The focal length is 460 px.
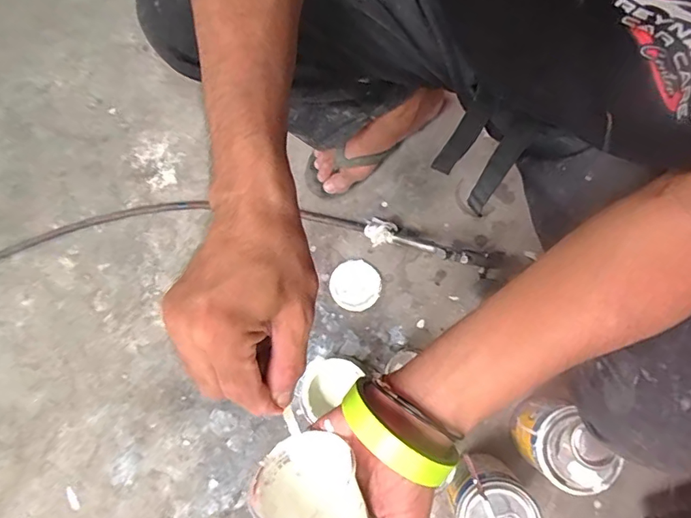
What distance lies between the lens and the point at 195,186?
806 mm

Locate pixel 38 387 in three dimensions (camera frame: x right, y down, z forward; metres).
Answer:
(-0.505, 0.211, 0.763)

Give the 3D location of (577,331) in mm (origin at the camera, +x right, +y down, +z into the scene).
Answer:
(149, 46, 299)

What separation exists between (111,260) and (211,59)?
0.60m

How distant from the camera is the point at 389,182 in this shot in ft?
2.59

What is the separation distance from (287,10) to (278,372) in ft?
0.77

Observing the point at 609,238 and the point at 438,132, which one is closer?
the point at 609,238

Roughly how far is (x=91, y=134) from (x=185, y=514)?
2.181 feet

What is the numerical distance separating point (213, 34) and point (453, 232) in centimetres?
55.0

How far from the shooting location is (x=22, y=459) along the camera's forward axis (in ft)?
2.42

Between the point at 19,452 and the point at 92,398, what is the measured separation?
5.32 inches

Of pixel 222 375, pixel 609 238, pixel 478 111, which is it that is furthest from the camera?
pixel 478 111

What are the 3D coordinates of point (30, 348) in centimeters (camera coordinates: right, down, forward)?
(-52.4, 14.9, 77.3)

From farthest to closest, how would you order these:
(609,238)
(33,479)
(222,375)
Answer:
(33,479), (609,238), (222,375)

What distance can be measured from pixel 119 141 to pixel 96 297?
0.28 m

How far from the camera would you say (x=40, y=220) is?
0.79 meters

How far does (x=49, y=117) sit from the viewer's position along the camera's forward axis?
0.83 meters

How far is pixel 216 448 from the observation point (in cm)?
74.0

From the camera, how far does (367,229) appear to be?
2.487 ft

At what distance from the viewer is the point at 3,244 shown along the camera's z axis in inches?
30.85

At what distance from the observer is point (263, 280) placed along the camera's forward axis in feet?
0.88

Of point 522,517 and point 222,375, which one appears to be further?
point 522,517

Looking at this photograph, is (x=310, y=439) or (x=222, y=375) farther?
(x=310, y=439)
